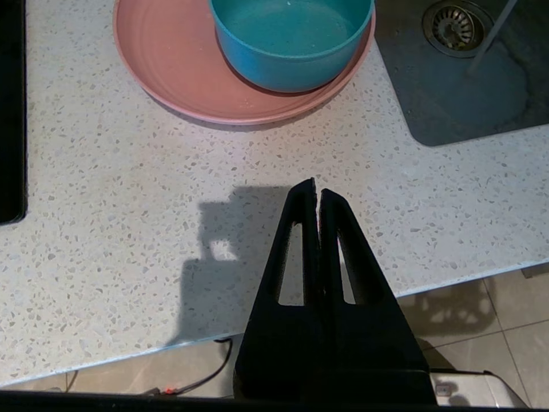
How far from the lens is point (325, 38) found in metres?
0.30

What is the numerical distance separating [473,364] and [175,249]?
101.7cm

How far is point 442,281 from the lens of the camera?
0.818ft

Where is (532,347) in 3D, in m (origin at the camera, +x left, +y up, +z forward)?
(-0.705, -0.387, 0.988)

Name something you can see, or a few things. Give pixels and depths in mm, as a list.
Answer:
- plate (167, 62): 294 mm

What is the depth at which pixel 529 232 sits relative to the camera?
0.26 metres

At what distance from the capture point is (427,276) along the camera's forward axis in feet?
0.82

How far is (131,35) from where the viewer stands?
0.951ft

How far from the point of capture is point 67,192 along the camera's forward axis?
0.27 metres

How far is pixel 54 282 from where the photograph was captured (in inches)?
9.95

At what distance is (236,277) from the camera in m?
0.25

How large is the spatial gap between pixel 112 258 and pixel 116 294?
26 mm

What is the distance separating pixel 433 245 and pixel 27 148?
0.31 metres

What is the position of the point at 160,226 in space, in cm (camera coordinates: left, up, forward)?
(8.1, -1.5, 26.5)

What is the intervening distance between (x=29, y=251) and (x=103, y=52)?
169mm
